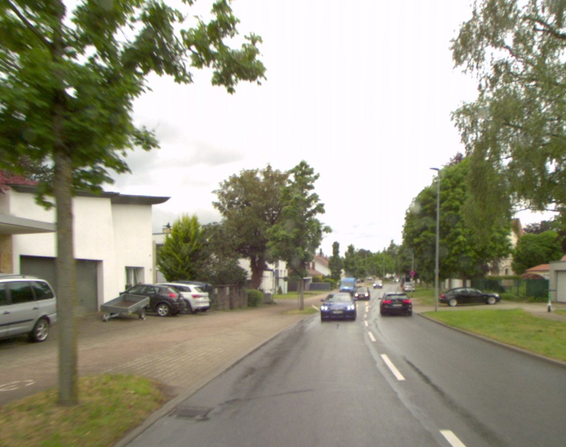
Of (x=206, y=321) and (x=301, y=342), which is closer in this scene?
(x=301, y=342)

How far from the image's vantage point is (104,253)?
2019cm

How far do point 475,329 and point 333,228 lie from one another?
17.0 meters

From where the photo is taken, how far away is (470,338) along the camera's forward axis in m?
13.9

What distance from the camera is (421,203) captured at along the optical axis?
122ft

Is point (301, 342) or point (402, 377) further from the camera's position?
point (301, 342)

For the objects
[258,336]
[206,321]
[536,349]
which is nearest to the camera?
[536,349]

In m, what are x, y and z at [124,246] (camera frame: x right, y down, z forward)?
(-8.96, 1.43, 26.18)

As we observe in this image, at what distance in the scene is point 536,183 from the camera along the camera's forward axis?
15.6 meters

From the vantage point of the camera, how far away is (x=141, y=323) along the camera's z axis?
18.3m

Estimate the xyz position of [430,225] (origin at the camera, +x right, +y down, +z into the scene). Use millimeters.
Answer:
(11934, 285, 35698)

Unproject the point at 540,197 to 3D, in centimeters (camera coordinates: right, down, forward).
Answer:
(928, -87, 1589)

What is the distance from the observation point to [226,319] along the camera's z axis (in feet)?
73.4

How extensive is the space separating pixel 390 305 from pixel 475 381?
16.7 meters

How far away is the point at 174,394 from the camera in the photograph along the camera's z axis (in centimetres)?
705

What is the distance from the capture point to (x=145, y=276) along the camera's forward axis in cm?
2866

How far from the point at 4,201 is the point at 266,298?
27735 millimetres

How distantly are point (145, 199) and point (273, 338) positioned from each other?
15352 mm

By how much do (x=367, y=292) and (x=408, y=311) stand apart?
29.7m

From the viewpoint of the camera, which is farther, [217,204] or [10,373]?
[217,204]

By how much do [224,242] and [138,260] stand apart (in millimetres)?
9077

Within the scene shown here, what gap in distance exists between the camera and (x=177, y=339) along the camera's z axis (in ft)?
44.7

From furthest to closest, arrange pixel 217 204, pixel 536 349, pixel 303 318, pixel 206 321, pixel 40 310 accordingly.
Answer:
pixel 217 204
pixel 303 318
pixel 206 321
pixel 40 310
pixel 536 349
